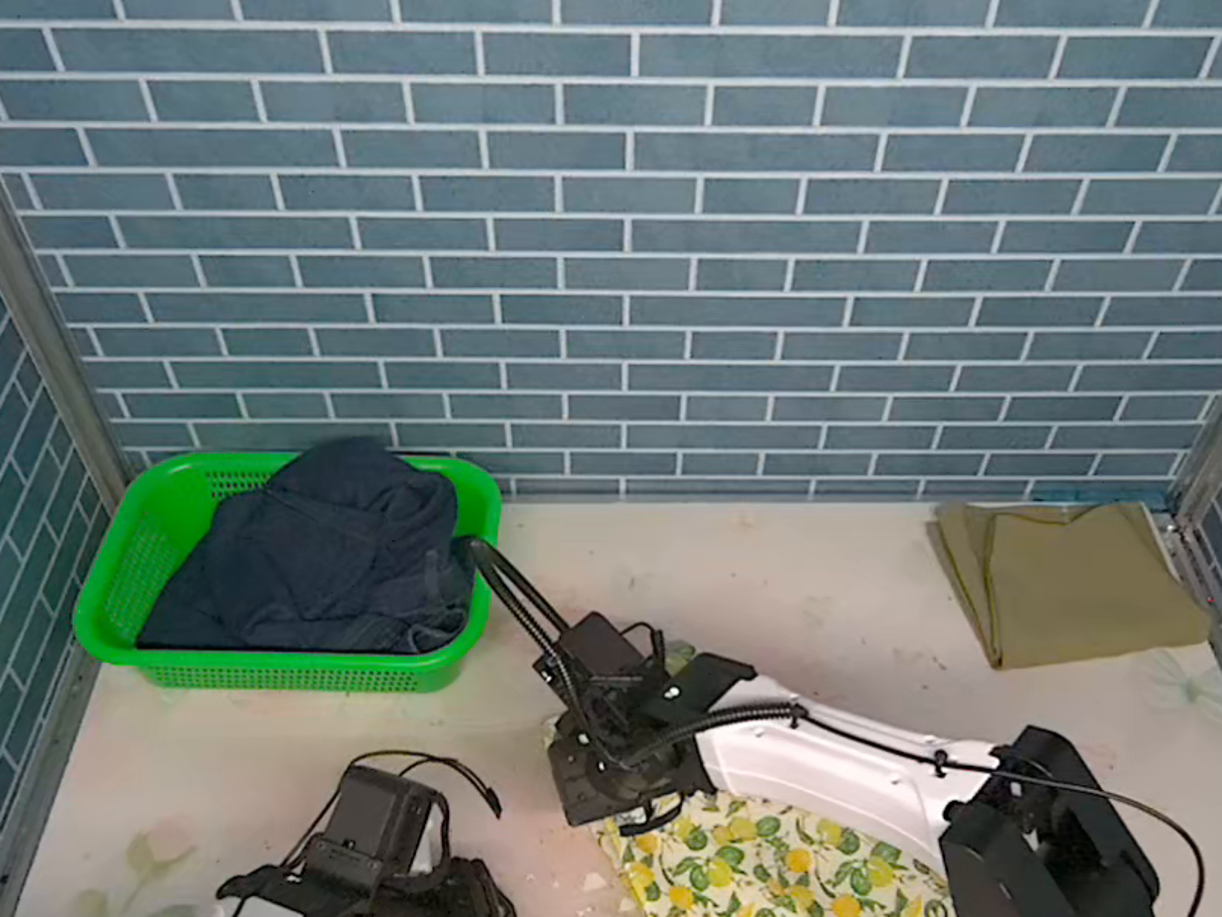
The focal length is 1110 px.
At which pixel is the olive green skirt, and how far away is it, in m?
(1086, 580), 1.154 m
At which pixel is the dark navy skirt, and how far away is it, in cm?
(353, 547), 110.9 cm
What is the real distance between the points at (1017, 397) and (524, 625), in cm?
68.3
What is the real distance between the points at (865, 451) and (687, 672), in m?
0.599
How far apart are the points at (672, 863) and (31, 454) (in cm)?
74.3
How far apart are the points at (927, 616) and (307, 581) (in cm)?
63.1
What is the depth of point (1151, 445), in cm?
123.7
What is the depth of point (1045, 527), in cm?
120.5
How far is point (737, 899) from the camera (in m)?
0.929
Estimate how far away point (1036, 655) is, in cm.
109.3
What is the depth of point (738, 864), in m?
0.946
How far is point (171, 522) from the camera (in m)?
1.148
